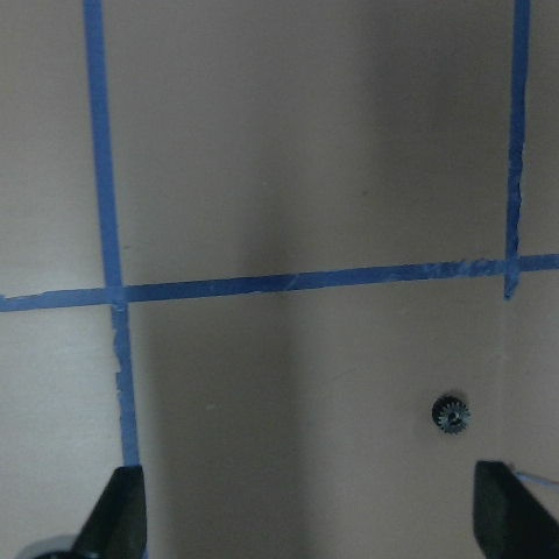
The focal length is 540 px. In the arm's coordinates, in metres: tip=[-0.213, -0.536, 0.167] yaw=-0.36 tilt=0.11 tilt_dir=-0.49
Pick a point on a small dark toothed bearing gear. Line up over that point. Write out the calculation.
Small dark toothed bearing gear: pixel (451, 414)
Where the gripper would land: (256, 340)
Gap right in the picture ≈ 0.124 m
Gap up in the picture ≈ -0.055 m
Picture right, in the arm's axes = (cos(yaw), sin(yaw)) = (cos(-0.36), sin(-0.36)) = (0.936, -0.352)
Picture up, in the arm's axes = (-sin(yaw), cos(yaw)) = (0.352, 0.936)
Move = gap right × picture right + gap up × picture up = 0.124 × (0.936, -0.352) + (-0.055) × (0.352, 0.936) = (0.097, -0.095) m
Goal = tip + move = (-0.213, -0.536) + (0.097, -0.095) = (-0.116, -0.631) m
Distance to move = √(0.097² + (-0.095)²) = 0.136 m
Lined up to begin with (within 0.02 m)? 0.136 ≥ 0.02, so no
